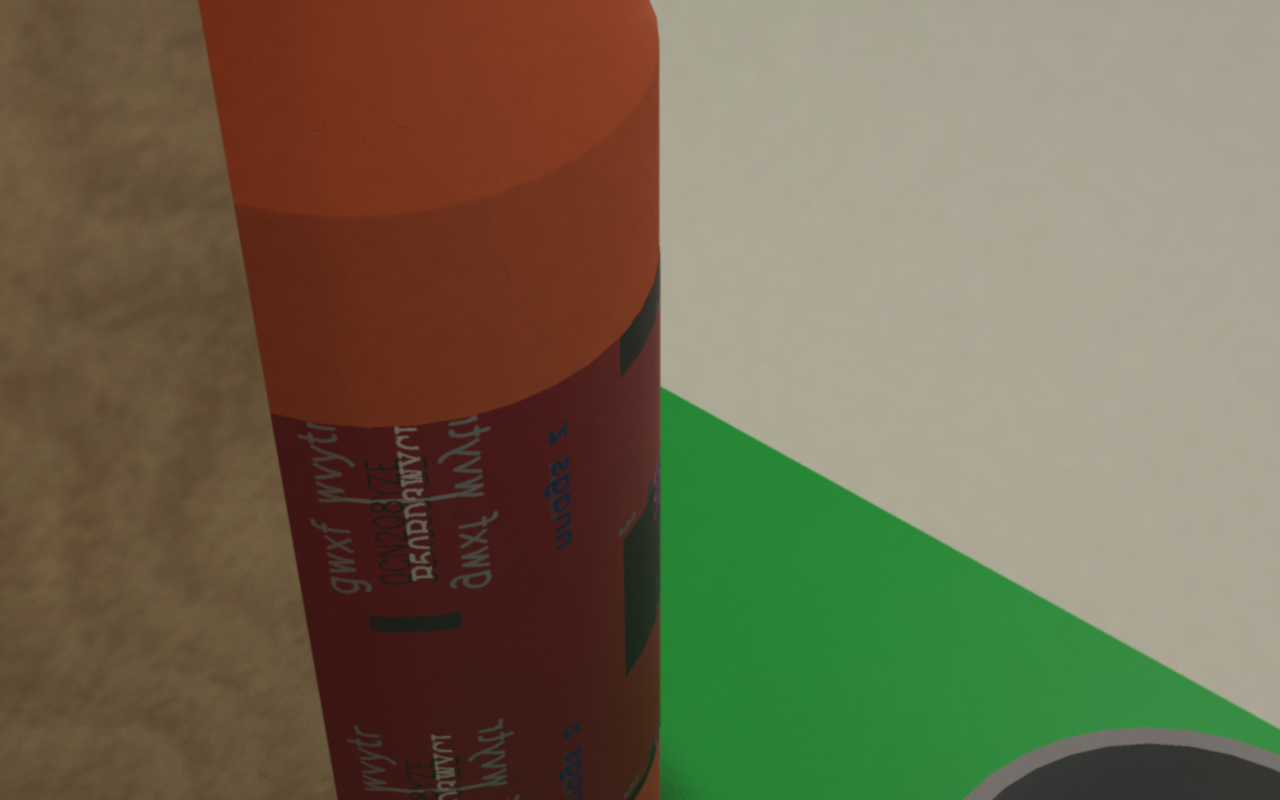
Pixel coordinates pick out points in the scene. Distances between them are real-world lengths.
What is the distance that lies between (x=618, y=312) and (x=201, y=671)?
86 millimetres

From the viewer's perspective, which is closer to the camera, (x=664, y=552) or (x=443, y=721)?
(x=443, y=721)

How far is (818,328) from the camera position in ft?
5.49

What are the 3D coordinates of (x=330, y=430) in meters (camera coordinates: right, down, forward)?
(-0.041, 0.004, 0.281)

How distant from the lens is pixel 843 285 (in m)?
1.71

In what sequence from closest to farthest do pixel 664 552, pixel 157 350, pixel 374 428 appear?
1. pixel 157 350
2. pixel 374 428
3. pixel 664 552

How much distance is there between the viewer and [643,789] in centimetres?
37.3

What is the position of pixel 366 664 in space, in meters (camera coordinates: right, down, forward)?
(-0.041, 0.040, 0.314)

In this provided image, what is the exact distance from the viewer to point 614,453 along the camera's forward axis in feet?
1.00

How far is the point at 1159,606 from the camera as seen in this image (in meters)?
1.46

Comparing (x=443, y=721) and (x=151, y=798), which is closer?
(x=151, y=798)

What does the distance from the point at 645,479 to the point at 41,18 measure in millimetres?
164

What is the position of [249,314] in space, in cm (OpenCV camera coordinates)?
(-3.8, -0.8, 20.3)

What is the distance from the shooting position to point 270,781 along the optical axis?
0.810 feet

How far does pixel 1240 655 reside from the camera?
1.43 m

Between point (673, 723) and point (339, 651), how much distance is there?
0.13 metres

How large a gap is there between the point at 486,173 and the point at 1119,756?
0.435 feet

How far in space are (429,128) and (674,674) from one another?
0.21 metres

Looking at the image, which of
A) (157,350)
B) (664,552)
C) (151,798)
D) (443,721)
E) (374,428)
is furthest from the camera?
(664,552)

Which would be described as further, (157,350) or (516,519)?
(516,519)

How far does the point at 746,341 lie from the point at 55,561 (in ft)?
4.80

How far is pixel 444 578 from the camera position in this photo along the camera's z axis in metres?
0.30

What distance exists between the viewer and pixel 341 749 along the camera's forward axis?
0.33 metres
